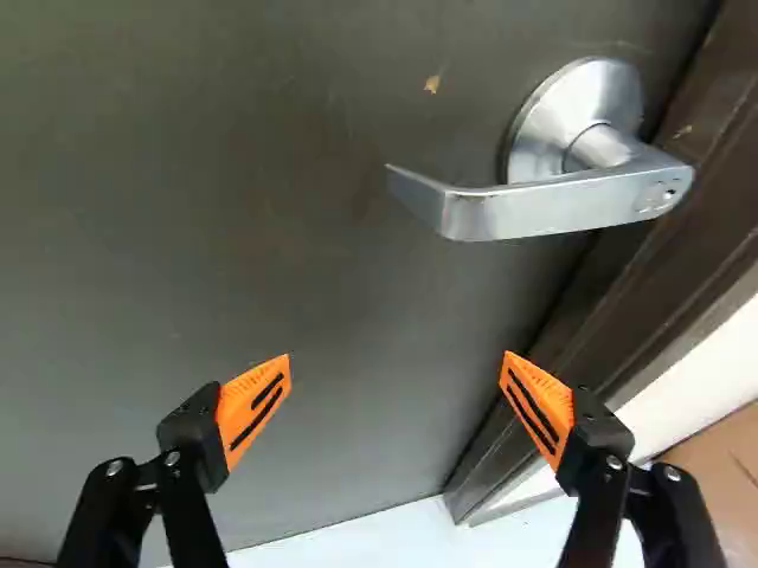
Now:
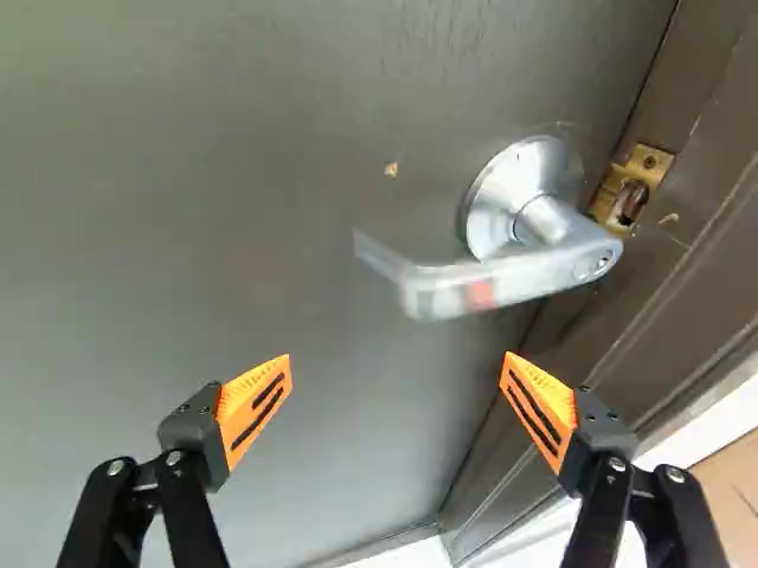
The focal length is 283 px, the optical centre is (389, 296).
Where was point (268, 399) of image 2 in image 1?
on the gripper
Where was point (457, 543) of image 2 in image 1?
[458, 498]
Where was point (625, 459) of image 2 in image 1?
on the gripper
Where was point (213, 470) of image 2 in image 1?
on the gripper
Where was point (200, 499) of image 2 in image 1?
on the gripper
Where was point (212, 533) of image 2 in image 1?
on the gripper
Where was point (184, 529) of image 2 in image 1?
on the gripper
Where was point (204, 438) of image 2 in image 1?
on the gripper
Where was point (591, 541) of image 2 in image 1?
on the gripper
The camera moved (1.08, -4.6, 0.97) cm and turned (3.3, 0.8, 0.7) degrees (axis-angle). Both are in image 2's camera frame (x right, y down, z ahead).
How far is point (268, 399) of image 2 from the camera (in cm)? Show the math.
Match in image 1: it moves with the camera, so can't triangulate
Depth by eye ≈ 15.9 cm
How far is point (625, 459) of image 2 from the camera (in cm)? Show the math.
Match in image 1: it moves with the camera, so can't triangulate
Depth by eye ≈ 10.8 cm
